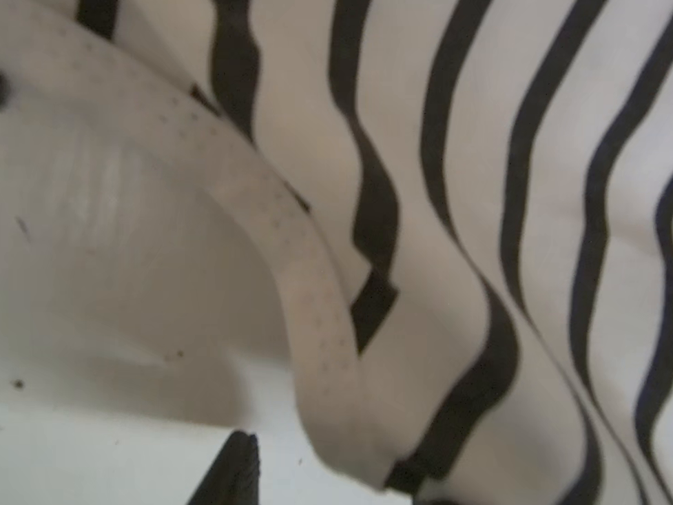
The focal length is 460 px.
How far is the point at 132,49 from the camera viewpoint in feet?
0.232

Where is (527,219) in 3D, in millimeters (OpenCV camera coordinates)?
(39, -7, 93)

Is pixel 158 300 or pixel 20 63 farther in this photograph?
pixel 158 300

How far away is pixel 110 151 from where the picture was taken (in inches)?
3.09

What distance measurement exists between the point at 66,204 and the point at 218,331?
0.037 meters

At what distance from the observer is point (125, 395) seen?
0.105 metres

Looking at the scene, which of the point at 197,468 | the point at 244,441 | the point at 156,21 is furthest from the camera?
the point at 197,468

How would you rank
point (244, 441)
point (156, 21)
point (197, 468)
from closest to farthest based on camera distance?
point (156, 21)
point (244, 441)
point (197, 468)

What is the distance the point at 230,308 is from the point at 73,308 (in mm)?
30

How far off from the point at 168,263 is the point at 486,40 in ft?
0.229

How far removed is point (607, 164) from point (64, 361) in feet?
0.381

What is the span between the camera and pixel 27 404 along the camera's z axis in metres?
0.103

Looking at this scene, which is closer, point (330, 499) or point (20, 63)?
point (20, 63)

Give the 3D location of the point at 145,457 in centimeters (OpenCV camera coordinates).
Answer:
(-4.5, 4.4, 11.4)

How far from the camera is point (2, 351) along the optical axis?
0.313 feet

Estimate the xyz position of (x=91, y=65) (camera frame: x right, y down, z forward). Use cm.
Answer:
(-3.9, -2.8, 7.0)

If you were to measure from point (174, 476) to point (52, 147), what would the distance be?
79 mm

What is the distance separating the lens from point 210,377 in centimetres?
10.5

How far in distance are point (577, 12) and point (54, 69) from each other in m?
0.086

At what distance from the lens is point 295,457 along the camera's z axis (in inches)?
4.73

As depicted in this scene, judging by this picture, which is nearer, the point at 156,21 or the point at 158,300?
the point at 156,21

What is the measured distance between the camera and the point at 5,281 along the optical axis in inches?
3.47

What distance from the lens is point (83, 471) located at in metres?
0.114
